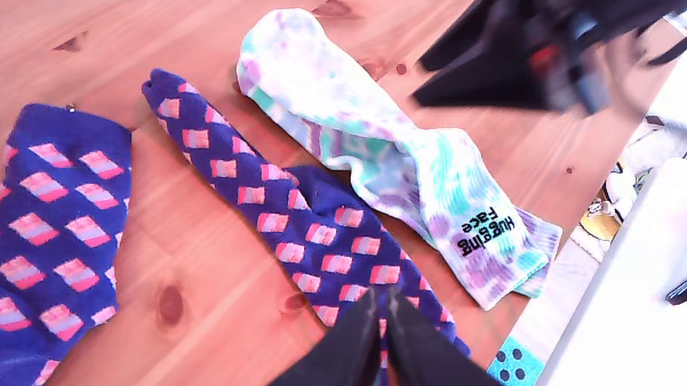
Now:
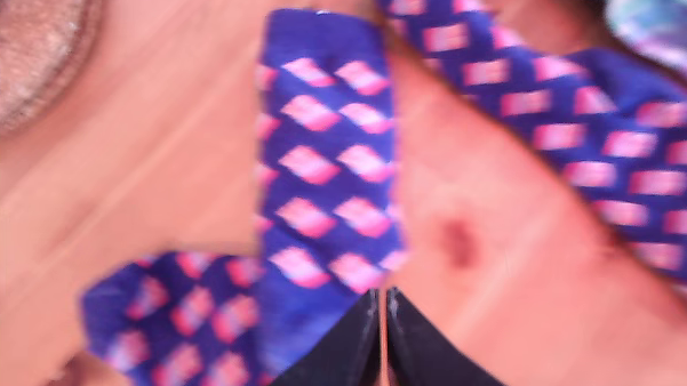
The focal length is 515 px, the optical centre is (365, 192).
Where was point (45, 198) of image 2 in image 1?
out of view
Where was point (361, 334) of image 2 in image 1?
on the gripper
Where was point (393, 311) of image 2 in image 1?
on the gripper
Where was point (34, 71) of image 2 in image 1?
out of view
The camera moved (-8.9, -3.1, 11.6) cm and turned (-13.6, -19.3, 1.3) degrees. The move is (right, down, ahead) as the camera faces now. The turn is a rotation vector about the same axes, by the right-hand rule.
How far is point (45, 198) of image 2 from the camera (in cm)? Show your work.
Same point in image 1: out of view, so can't triangulate
Depth by eye ≈ 28.1 cm
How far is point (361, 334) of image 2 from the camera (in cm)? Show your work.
Same point in image 1: it moves with the camera, so can't triangulate
Depth by eye ≈ 10.5 cm
